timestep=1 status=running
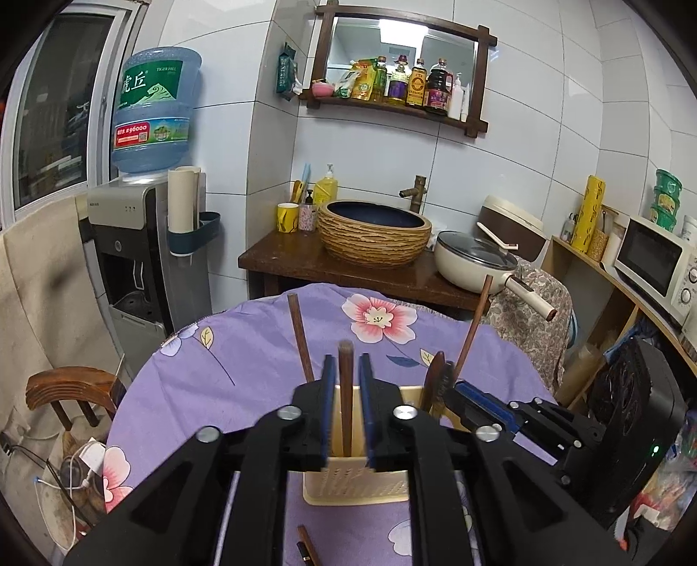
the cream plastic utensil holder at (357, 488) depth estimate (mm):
204
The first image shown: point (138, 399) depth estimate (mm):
290
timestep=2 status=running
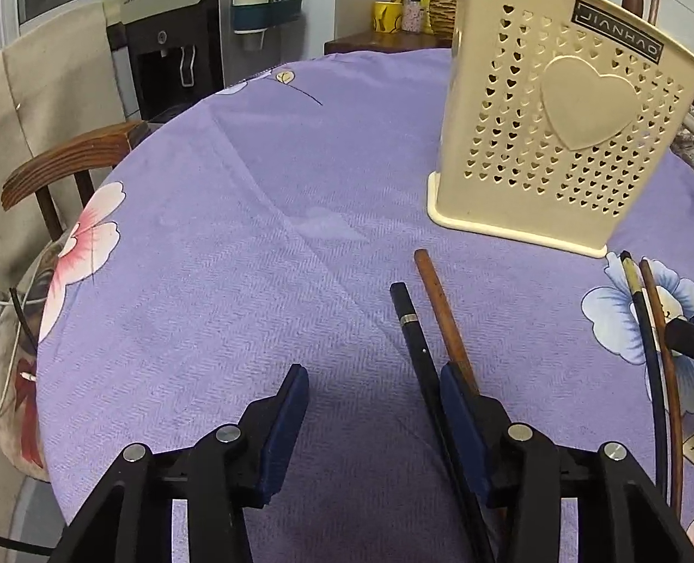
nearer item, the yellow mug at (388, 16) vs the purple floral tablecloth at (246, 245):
purple floral tablecloth
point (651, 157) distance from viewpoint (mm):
118
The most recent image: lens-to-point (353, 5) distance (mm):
679
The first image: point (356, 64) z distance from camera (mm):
762
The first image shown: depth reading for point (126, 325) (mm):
689
